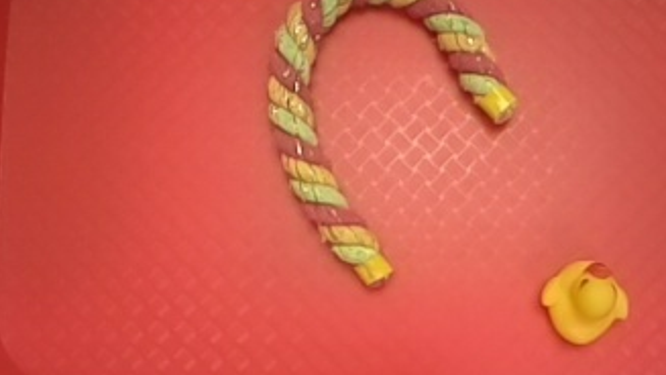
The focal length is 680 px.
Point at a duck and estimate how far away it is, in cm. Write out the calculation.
Location: (583, 304)
Edge pixels: (551, 326), (614, 277)
Span in pixels = sqrt((614 - 551)^2 + (326 - 277)^2) = 80 px
True span: about 3.3 cm
Depth = focal length * true span / span in pixels = 680 * 3.3 / 80 = 28.1 cm
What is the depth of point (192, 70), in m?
0.288
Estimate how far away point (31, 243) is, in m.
0.281
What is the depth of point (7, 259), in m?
0.280
